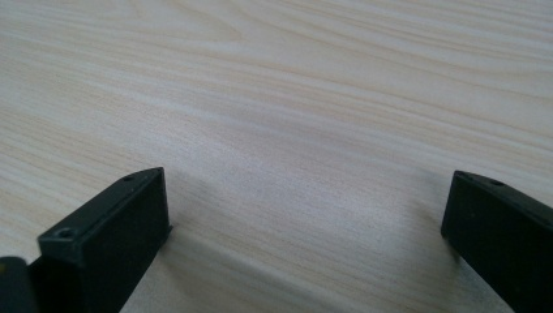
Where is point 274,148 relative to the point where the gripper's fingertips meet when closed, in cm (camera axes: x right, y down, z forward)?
(-0.9, -1.0, 0.3)

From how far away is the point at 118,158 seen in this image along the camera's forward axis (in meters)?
0.112

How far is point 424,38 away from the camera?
0.464ft

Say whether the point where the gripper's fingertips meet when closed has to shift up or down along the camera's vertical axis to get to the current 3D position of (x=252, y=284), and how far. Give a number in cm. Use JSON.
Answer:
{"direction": "down", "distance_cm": 3.6}

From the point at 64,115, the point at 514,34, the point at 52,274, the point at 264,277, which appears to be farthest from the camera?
the point at 514,34

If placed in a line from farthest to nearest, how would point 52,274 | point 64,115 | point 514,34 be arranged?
1. point 514,34
2. point 64,115
3. point 52,274

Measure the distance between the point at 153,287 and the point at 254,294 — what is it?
0.033 m

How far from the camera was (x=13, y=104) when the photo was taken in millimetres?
123

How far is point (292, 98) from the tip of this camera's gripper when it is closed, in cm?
3.5

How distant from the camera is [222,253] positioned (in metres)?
0.097

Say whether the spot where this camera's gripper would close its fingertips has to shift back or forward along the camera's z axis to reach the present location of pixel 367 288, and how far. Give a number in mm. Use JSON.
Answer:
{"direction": "back", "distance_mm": 20}

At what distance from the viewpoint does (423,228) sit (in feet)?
0.332

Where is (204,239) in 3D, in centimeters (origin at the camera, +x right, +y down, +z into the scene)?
(-2.5, 2.9, 9.9)

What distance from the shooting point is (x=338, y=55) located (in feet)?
0.448

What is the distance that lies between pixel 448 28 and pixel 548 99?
2.19 inches

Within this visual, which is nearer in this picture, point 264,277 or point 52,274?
point 52,274

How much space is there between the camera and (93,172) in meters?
0.110

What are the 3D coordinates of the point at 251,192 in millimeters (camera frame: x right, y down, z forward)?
(-9, 14, 107)

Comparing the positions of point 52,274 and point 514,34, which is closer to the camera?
point 52,274

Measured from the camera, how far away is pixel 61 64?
13.4 centimetres

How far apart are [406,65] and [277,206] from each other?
92 millimetres

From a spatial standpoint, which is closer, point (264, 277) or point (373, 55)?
point (264, 277)

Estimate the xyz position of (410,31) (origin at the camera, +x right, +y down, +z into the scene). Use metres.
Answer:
(0.068, -0.063, 0.144)

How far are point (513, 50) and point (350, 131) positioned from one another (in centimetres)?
9.6

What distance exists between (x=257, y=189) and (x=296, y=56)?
0.227 ft

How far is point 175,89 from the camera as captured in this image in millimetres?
127

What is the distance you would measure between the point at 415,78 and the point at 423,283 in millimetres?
88
